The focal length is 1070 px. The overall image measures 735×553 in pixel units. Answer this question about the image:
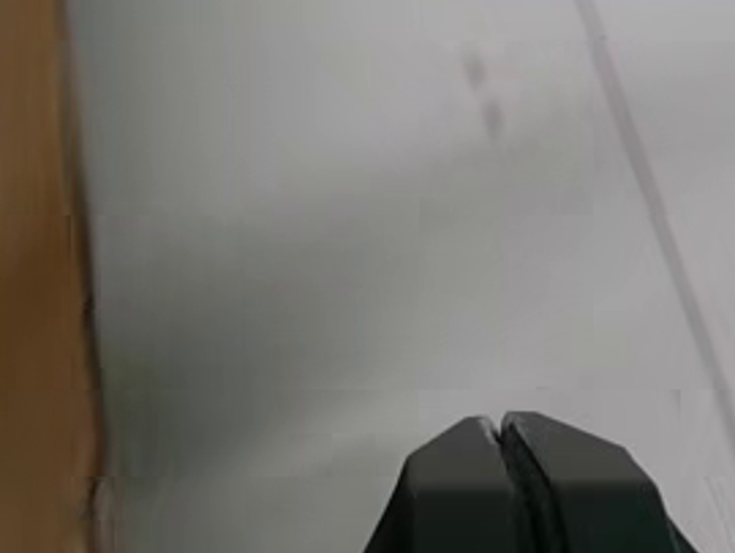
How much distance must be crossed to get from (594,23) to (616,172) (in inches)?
0.99

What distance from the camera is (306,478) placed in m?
0.139

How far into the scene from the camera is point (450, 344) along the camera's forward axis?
15.5 cm

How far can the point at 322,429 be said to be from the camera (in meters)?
0.142

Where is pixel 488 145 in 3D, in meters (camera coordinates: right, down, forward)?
(0.018, -0.020, 0.164)

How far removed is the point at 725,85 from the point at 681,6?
1.6 cm

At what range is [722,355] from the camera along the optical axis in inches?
7.02

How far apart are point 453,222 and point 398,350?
0.022 meters

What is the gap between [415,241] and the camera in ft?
0.509

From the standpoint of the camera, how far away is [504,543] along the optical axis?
0.070 m

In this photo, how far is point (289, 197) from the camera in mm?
147

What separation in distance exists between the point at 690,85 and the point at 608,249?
1.39 inches

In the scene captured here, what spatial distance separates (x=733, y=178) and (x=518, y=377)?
58 mm

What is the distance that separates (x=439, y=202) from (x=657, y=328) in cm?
4.4

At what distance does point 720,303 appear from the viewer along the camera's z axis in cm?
18.0

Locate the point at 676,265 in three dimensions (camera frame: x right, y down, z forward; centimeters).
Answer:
(5.2, -0.2, 17.7)

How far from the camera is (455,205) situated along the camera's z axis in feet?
0.523

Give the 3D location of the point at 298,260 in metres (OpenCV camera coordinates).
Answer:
(-0.009, -0.002, 0.146)
